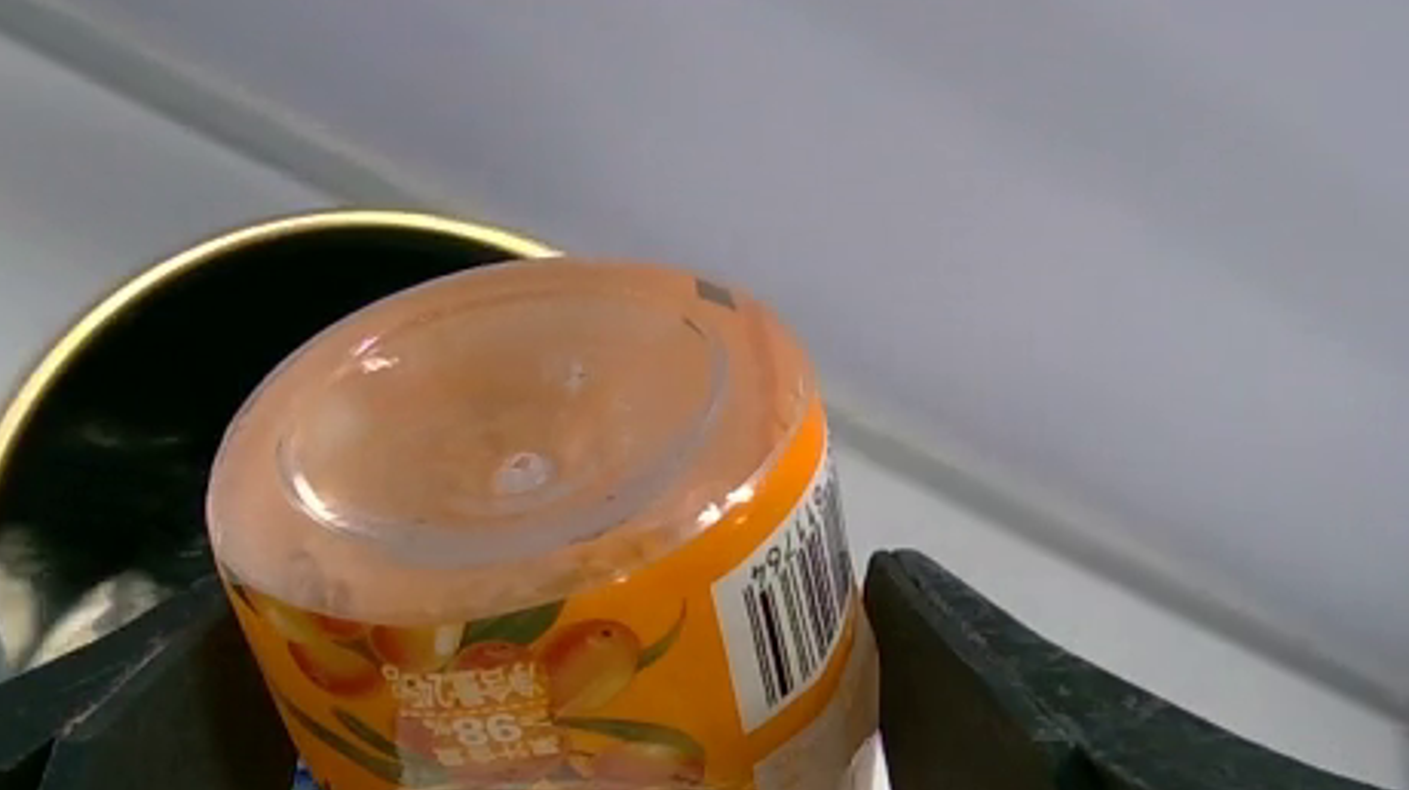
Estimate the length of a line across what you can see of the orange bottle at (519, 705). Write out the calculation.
Actual span ~ 6.0 cm
Edges: (298, 751), (868, 633)
Span in pixels = sqrt((868 - 298)**2 + (751 - 633)**2) = 582 px
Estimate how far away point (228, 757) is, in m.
0.117
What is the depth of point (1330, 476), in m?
0.702
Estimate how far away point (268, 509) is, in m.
0.117
